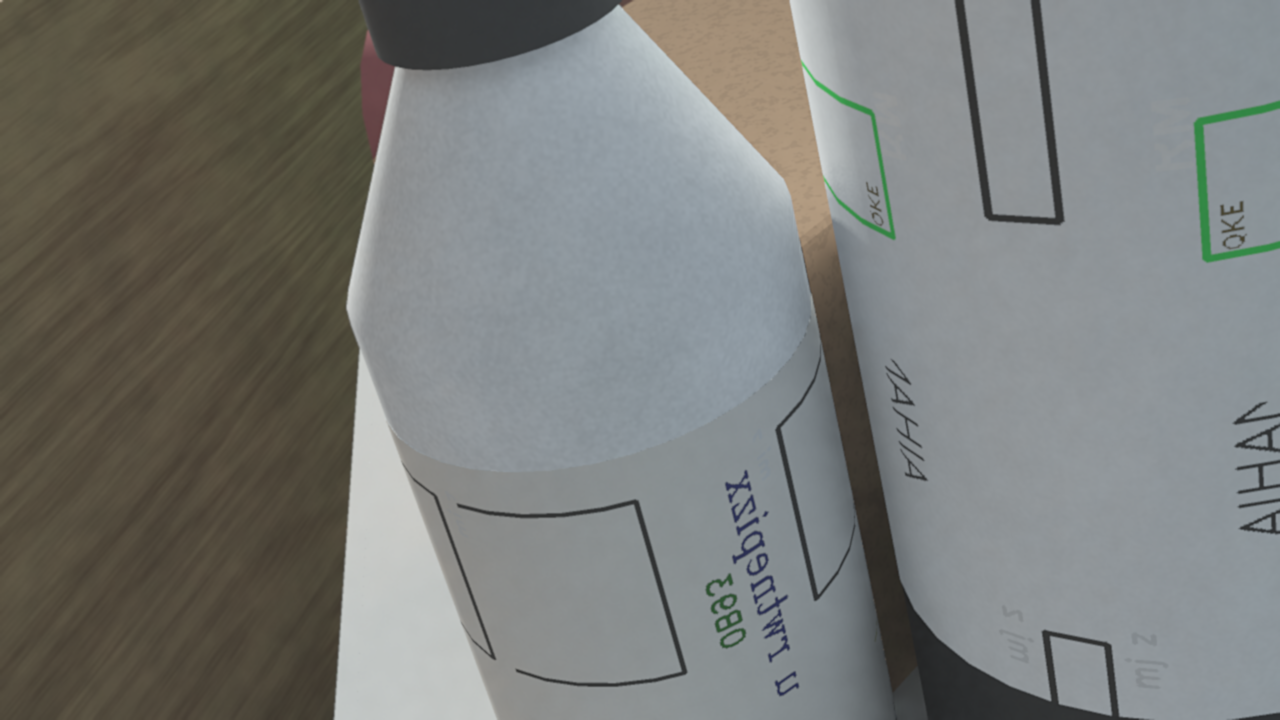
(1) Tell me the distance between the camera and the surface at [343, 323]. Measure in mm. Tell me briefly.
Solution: Maybe 1064 mm.
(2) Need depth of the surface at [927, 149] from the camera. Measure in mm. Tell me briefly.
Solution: Somewhere near 170 mm.
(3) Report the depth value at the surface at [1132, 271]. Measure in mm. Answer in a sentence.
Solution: I'd estimate 165 mm.
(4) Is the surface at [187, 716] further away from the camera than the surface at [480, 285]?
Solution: yes
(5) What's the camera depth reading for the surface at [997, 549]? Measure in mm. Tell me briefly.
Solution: About 195 mm.
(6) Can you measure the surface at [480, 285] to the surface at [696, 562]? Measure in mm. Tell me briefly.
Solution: Just about 43 mm.
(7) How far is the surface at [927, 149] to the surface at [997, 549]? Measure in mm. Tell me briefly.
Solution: ~52 mm
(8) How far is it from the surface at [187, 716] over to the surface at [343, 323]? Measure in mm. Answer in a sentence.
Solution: My estimate is 274 mm.
